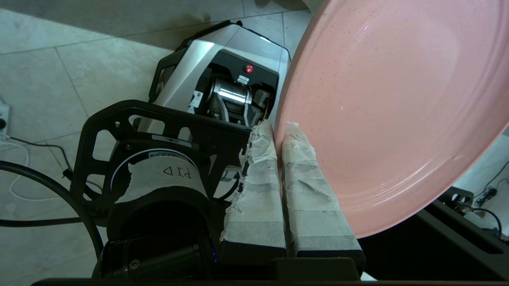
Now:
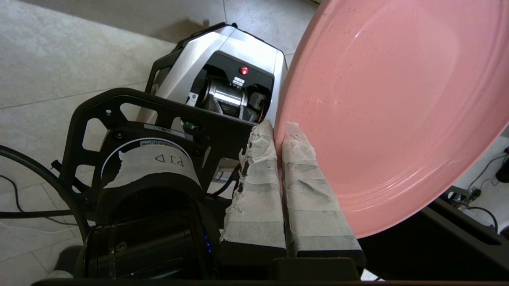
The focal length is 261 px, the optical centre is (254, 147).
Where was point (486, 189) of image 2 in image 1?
[501, 189]
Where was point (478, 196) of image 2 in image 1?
[494, 195]
